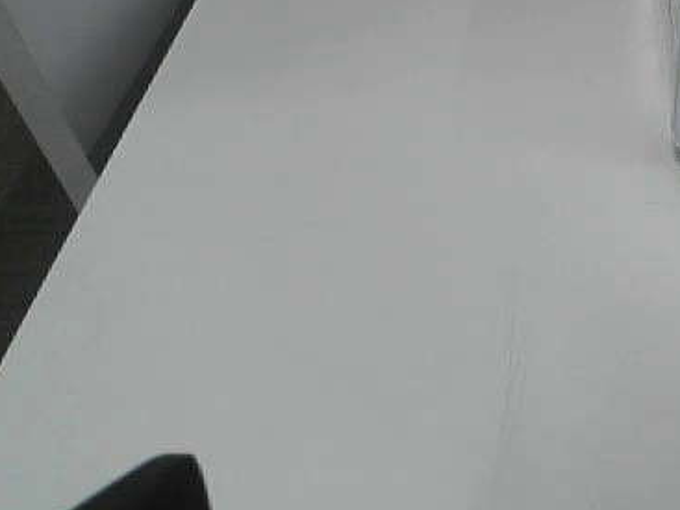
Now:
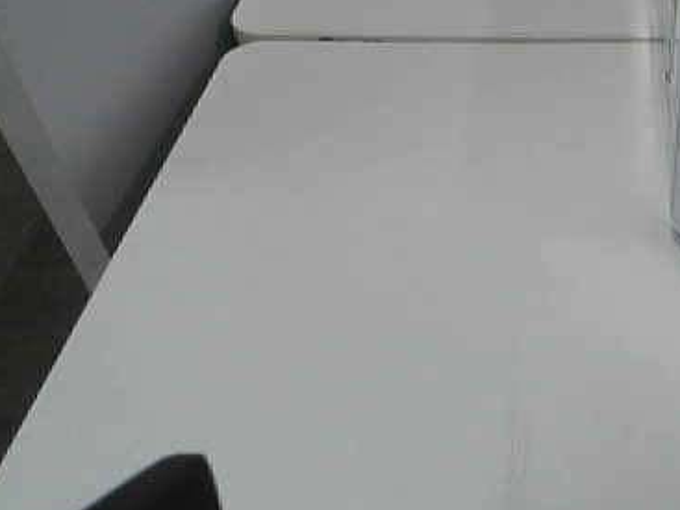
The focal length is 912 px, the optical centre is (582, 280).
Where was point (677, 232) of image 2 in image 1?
[678, 150]
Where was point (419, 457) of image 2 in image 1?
[416, 374]
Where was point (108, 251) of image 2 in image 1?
[95, 172]
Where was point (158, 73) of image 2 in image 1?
out of view
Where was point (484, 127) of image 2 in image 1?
[480, 45]
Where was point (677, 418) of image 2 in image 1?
[677, 335]
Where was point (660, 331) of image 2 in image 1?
[660, 249]
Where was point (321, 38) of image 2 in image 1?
out of view
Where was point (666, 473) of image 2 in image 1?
[665, 389]
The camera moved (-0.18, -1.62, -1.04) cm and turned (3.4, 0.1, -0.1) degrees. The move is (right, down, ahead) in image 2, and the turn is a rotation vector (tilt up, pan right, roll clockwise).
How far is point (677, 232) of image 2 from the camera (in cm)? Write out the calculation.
Same point in image 1: (678, 150)
Lens distortion: small
With the camera's turn undone = (678, 150) rotated by (-3.4, -0.1, 0.1) degrees = (676, 205)
Parallax in y = 205 - 232 = -27 px
Pixels from centre = 205 - 280 = -75 px
Depth = (focal length * move down - pixels from centre * move ahead) / parallax = (912 * (-1.62) - (-75) * (-1.04)) / (-27) = (-1477.44 - 78) / (-27) = -1555.44 / (-27) = 57.6 cm
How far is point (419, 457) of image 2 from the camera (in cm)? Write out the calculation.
Same point in image 1: (416, 374)
Lens distortion: small
With the camera's turn undone = (416, 374) rotated by (-3.4, -0.1, 0.1) degrees = (413, 429)
Parallax in y = 429 - 457 = -28 px
Pixels from centre = 429 - 280 = 149 px
Depth = (focal length * move down - pixels from centre * move ahead) / parallax = (912 * (-1.62) - 149 * (-1.04)) / (-28) = (-1477.44 - (-154.96)) / (-28) = -1322.48 / (-28) = 47.2 cm
